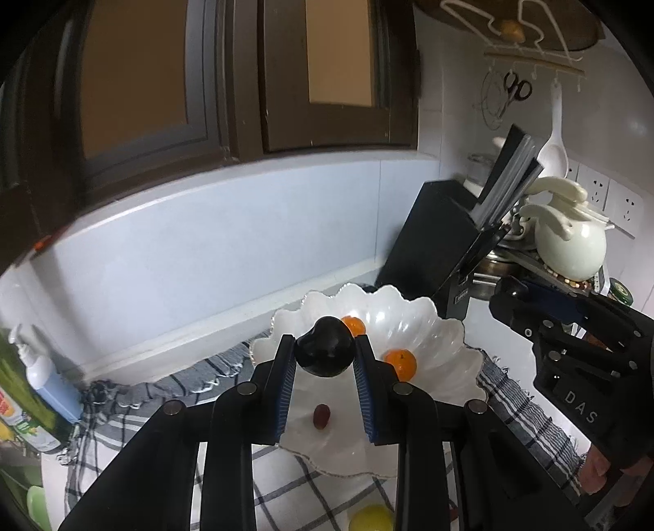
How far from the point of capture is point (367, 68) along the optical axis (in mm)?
365

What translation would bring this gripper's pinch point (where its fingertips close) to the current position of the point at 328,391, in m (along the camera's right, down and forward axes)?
(0.006, 0.112, 0.171)

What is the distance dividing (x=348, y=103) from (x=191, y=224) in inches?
13.57

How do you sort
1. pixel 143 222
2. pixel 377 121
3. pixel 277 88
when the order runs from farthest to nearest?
1. pixel 377 121
2. pixel 277 88
3. pixel 143 222

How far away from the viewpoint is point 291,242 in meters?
0.37

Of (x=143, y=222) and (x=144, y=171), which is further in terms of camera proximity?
(x=144, y=171)

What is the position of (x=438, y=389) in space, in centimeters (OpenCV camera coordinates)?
(14.9, 14.6, 28.1)

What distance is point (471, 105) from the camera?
0.40 meters

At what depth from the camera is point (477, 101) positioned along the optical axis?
38.7 centimetres

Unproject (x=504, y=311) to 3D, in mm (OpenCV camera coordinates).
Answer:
(115, 22, 130)

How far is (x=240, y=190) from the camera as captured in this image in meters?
0.29

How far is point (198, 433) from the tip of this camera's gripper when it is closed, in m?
0.08

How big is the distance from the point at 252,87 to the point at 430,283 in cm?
39.6

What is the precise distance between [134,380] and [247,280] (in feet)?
0.83

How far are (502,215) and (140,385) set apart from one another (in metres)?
0.57

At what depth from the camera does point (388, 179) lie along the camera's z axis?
0.41m

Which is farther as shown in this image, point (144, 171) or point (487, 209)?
point (144, 171)

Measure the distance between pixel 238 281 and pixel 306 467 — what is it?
26.5 cm

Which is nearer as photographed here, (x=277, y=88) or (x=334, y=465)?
(x=334, y=465)

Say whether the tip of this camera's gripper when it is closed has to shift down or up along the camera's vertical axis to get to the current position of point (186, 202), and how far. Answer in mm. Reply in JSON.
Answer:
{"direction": "up", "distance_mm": 124}

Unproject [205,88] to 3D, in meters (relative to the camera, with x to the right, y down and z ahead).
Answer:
(-0.197, -0.314, 0.295)

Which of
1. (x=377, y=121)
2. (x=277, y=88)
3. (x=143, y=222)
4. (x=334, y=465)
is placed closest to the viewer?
(x=334, y=465)

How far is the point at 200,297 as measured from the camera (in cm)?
32.7

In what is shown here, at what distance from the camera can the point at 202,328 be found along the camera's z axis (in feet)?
1.12

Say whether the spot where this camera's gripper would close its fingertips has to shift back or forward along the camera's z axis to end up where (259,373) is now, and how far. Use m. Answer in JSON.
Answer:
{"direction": "back", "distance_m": 0.042}

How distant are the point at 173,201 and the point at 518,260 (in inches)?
21.05

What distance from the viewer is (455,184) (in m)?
0.33
